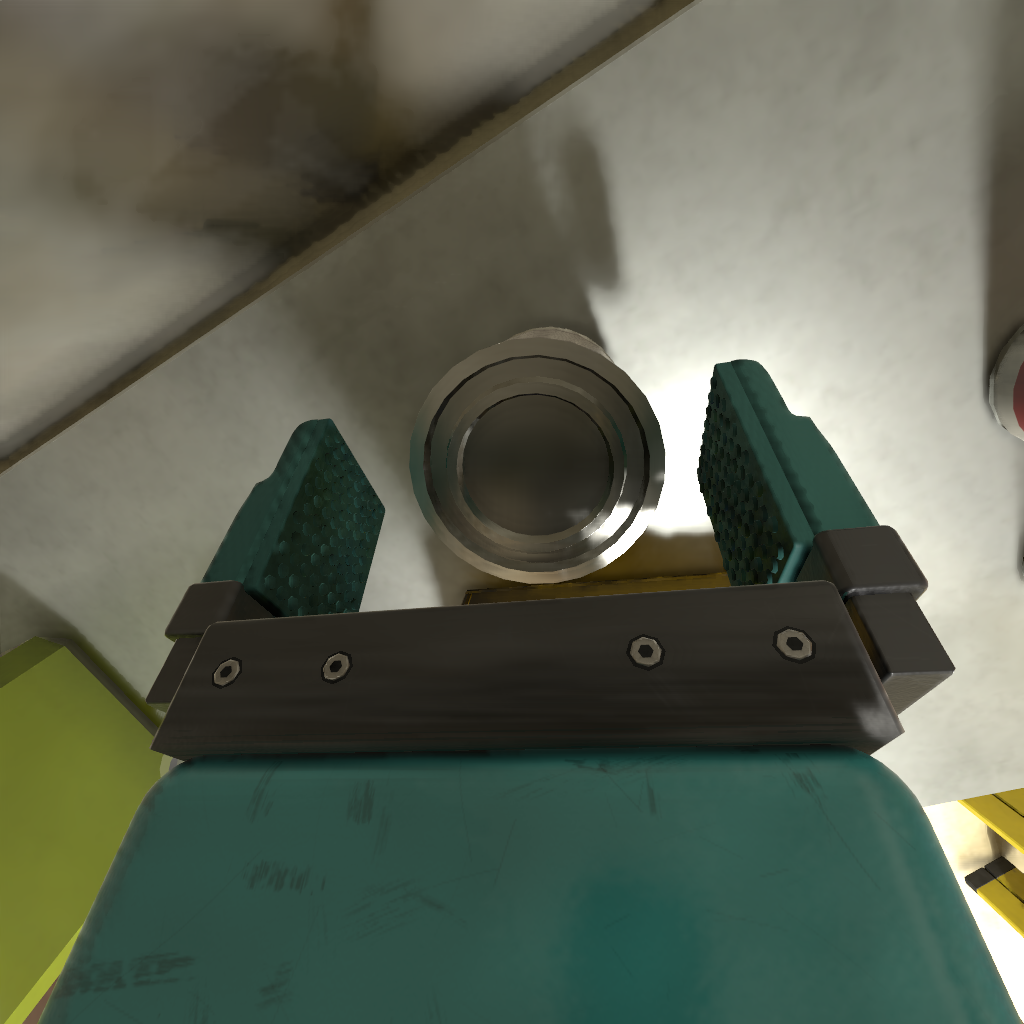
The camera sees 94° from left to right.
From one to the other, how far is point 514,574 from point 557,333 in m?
0.088

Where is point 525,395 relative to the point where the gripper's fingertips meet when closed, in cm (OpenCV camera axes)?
(0.1, -1.5, 0.2)

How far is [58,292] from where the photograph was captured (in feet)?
0.539

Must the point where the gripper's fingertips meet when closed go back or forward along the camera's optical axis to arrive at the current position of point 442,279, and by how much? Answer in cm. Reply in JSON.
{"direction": "forward", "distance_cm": 8.1}

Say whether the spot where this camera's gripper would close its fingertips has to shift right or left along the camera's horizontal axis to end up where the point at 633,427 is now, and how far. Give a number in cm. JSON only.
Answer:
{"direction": "right", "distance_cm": 3.1}

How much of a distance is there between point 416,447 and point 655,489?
0.230 ft

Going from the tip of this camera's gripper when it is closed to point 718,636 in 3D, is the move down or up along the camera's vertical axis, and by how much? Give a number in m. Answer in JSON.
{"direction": "down", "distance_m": 0.034}

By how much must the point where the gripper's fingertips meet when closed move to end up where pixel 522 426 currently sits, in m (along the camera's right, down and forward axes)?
(0.000, -0.007, 0.006)

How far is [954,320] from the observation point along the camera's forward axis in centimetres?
19.7

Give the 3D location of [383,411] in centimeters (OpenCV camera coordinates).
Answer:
(-6.5, -5.1, 23.8)

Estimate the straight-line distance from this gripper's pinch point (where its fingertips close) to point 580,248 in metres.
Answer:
0.121

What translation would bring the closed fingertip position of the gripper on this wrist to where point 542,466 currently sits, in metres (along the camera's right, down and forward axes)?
(0.006, 0.004, 0.010)

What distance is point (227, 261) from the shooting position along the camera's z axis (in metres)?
0.207

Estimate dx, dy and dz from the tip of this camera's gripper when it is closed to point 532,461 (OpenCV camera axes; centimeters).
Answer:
(0.3, 0.3, 1.0)

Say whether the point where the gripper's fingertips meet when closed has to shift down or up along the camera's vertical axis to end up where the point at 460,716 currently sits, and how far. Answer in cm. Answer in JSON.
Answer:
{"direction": "down", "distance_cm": 4.4}

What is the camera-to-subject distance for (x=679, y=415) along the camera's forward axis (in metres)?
0.224

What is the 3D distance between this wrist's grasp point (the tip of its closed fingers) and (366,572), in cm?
5.7

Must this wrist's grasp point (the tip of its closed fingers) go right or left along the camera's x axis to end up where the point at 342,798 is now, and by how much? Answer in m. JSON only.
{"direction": "left", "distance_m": 0.023}

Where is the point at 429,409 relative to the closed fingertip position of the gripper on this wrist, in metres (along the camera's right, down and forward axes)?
(-0.026, -0.011, 0.003)

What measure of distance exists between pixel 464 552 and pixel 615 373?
7.0 cm
